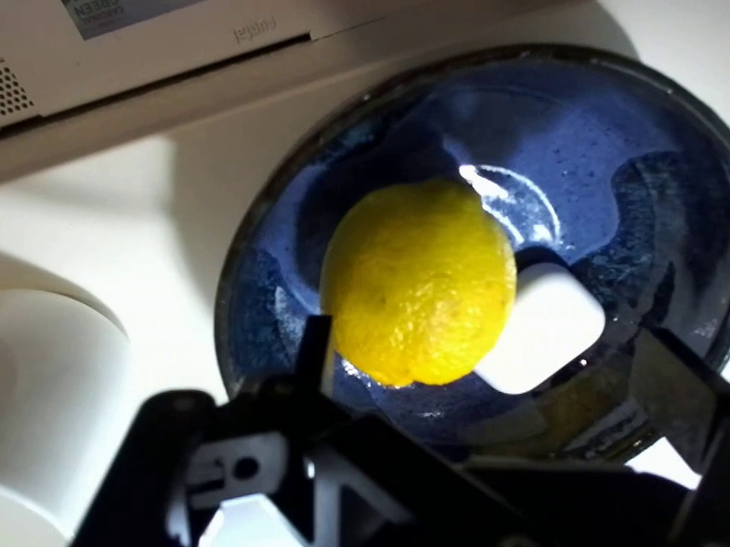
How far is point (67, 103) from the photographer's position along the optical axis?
0.373m

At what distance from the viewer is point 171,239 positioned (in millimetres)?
238

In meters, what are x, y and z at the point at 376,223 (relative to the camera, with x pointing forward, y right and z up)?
(0.182, 0.004, 0.016)

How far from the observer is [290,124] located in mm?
212

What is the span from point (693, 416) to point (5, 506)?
0.215 m

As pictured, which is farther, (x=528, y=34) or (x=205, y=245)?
(x=205, y=245)

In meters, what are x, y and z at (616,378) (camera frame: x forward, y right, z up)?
(0.239, 0.110, -0.046)

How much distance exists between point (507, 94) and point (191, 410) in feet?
0.460

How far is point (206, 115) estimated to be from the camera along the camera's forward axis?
0.688ft

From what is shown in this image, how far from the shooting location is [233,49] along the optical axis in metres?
0.358

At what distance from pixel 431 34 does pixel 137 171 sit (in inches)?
4.92

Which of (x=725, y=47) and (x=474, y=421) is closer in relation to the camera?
(x=725, y=47)

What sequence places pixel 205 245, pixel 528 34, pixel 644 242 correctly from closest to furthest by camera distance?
pixel 528 34
pixel 644 242
pixel 205 245

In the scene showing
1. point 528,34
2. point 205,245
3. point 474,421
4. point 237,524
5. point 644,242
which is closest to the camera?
point 528,34

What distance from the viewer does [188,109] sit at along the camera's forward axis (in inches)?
8.55

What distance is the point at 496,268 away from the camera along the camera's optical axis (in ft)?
0.596

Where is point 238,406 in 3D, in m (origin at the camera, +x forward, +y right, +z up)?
(0.117, -0.026, -0.028)

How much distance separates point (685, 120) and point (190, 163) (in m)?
0.172

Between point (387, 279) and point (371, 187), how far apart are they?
0.047 m

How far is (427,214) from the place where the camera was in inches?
7.01

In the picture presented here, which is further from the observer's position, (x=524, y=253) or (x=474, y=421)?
(x=474, y=421)

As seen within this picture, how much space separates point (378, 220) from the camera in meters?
0.182
